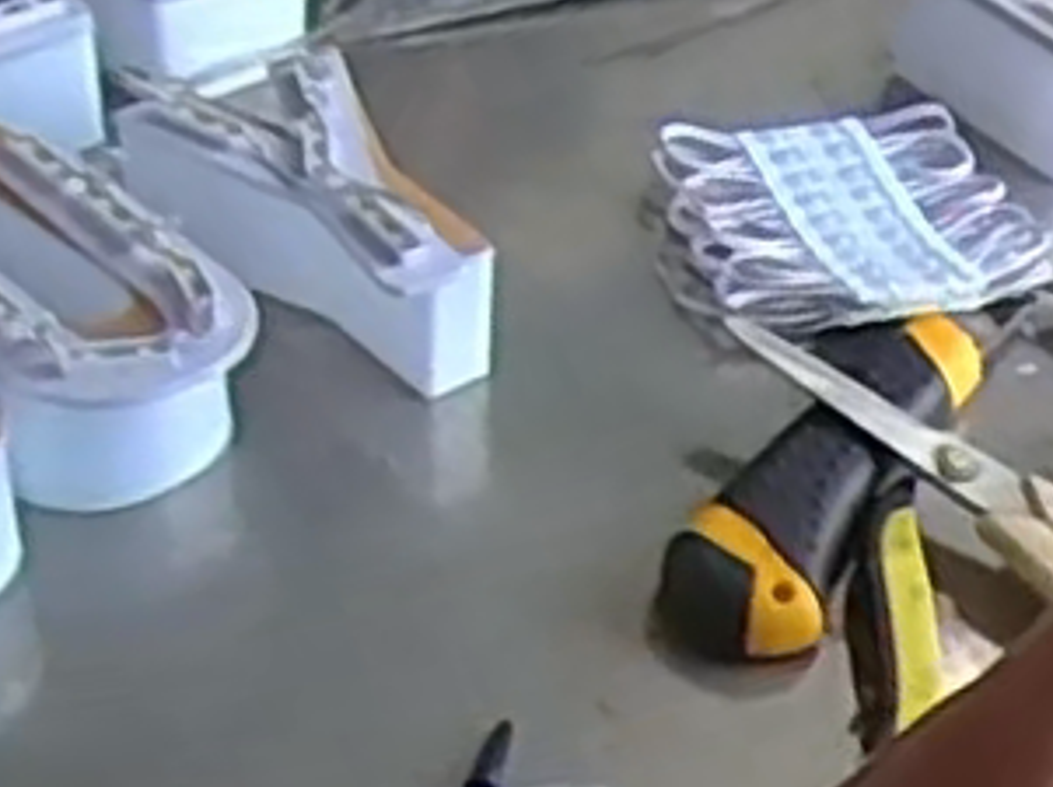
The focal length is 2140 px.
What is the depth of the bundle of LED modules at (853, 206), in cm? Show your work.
Opposite edges: (663, 270), (1050, 237)
True size ≈ 11.7 cm
Apparent size = √((1050 − 663)² + (270 − 237)²) = 388 px
Depth = focal length × true size / apparent size = 2140 × 11.7 / 388 = 64.5 cm
